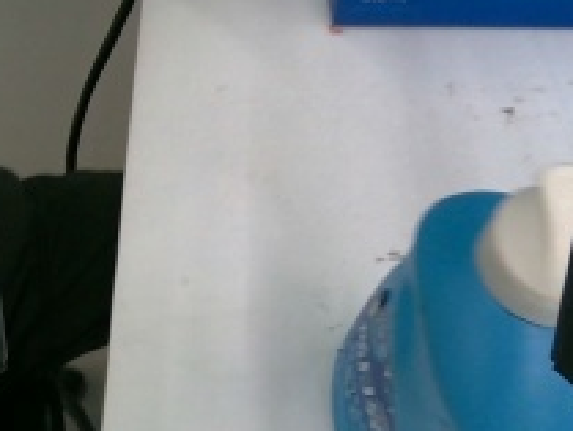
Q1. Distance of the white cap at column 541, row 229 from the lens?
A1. 145 mm

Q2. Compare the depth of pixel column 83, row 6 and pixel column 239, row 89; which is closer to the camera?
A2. pixel column 239, row 89

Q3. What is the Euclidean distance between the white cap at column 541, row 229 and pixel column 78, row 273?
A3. 399 mm

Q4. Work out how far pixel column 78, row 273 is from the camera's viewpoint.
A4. 469 mm

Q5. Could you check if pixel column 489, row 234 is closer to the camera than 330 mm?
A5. yes

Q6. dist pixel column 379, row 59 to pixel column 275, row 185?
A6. 135 mm

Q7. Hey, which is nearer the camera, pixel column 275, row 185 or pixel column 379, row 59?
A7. pixel column 275, row 185

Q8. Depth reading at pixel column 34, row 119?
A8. 1186 mm

